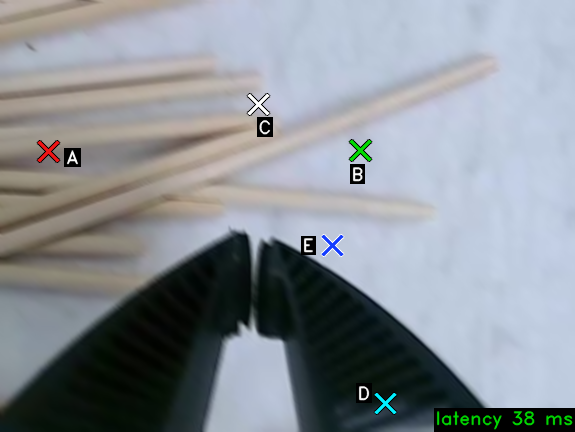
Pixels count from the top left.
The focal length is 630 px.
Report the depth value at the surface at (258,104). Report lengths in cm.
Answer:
18.7 cm
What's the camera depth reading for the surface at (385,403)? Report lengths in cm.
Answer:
8.8 cm
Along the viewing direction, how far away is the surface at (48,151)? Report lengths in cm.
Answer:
17.6 cm
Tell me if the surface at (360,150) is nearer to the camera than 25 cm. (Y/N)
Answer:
Y
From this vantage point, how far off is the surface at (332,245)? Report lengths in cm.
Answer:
18.4 cm
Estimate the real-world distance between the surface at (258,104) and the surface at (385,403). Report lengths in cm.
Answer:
11.7 cm
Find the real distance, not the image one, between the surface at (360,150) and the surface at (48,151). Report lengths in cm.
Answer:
9.0 cm
